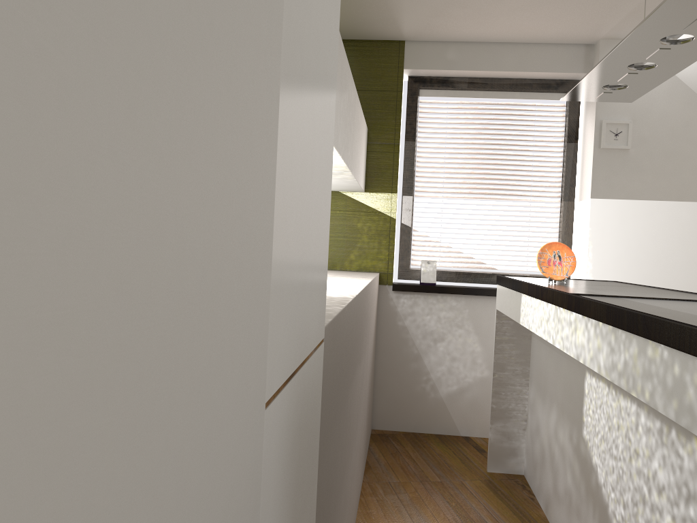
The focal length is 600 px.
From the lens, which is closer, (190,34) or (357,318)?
(190,34)

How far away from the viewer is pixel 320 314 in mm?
1134

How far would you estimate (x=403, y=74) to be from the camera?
424 cm

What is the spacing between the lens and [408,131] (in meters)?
4.27

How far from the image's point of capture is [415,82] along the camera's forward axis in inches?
168

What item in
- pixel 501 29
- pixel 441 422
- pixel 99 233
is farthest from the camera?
pixel 441 422

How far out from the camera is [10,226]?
0.73 feet

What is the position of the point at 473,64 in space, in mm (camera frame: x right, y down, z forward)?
(842, -1329, 4070)

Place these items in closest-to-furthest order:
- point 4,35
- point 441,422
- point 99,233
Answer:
1. point 4,35
2. point 99,233
3. point 441,422

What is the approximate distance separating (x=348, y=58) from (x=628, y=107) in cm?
186

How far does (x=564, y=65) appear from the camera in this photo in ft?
13.2

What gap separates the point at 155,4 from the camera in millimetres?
335

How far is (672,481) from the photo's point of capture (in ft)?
5.33

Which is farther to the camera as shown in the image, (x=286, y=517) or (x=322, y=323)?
(x=322, y=323)

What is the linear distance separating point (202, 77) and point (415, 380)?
12.8 ft

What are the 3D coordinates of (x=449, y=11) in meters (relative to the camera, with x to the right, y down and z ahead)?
(0.60, -1.47, 3.56)

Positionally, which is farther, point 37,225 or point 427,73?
point 427,73

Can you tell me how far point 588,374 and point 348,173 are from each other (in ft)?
4.96

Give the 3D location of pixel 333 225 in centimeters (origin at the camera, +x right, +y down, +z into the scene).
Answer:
(-11, -25, 417)

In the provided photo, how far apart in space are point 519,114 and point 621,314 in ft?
9.95

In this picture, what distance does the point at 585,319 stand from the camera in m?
1.79

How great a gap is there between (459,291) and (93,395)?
3864 mm

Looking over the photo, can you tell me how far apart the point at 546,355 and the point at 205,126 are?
9.55ft
